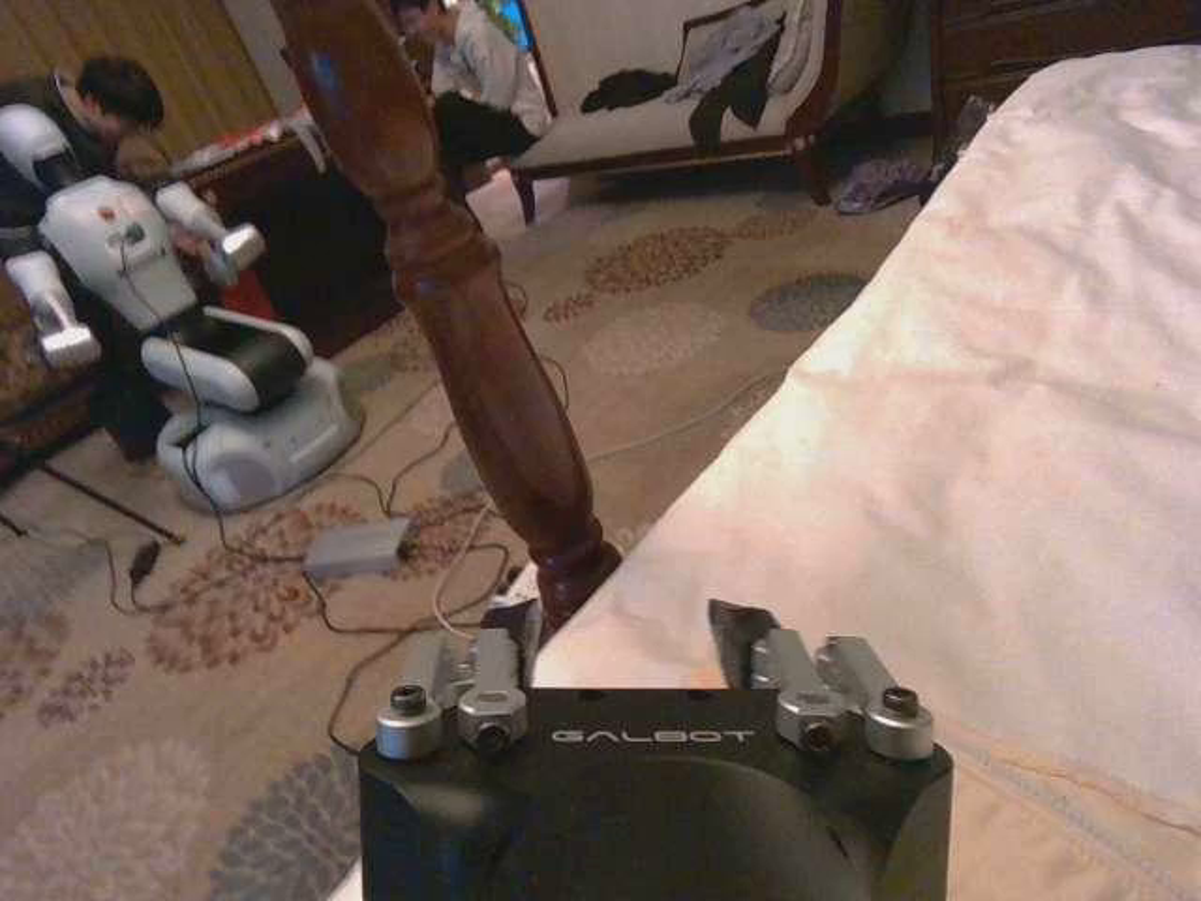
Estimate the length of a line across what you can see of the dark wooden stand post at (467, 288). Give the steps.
Physical size ~ 7.4 cm
Endpoints: (415, 313), (498, 274)
Size in pixels = sqrt((498 - 415)**2 + (313 - 274)**2) = 92 px
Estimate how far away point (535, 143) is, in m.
3.45
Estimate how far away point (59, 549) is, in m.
2.29
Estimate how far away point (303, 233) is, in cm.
297.8
